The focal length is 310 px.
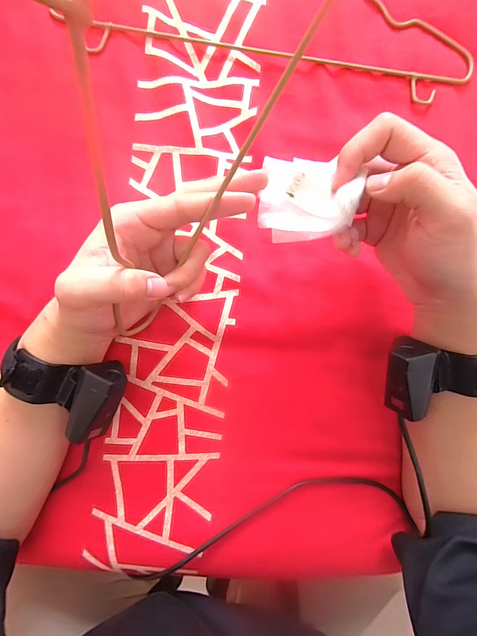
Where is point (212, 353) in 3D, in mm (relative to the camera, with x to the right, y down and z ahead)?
(-25, 34, 306)

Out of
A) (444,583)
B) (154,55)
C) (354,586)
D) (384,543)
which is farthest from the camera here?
(354,586)

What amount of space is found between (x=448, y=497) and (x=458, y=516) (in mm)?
18

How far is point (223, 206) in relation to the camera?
0.207m

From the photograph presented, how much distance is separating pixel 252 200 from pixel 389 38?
24.1 cm

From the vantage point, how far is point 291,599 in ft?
1.505

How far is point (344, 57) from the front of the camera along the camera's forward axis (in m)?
0.296

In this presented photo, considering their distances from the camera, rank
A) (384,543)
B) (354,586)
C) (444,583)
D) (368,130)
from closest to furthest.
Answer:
(368,130) < (444,583) < (384,543) < (354,586)

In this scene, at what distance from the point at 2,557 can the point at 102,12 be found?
482mm

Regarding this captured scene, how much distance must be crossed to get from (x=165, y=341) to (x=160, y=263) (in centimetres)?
8.1

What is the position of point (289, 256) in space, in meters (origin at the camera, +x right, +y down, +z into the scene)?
(0.048, -0.058, 0.297)

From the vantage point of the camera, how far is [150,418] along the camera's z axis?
308 millimetres

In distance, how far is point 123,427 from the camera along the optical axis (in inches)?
12.25

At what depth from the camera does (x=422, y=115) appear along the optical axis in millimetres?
302

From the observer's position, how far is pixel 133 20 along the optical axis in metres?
0.286

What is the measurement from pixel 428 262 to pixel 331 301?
0.338 feet

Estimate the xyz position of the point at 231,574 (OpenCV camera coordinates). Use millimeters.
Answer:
(-7, 258, 316)

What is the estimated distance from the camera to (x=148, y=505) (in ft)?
1.020

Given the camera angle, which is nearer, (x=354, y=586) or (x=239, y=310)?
(x=239, y=310)

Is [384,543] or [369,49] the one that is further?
[384,543]

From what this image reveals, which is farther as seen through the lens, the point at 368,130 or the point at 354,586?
the point at 354,586

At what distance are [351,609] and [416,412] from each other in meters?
0.359

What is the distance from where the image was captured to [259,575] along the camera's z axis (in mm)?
319
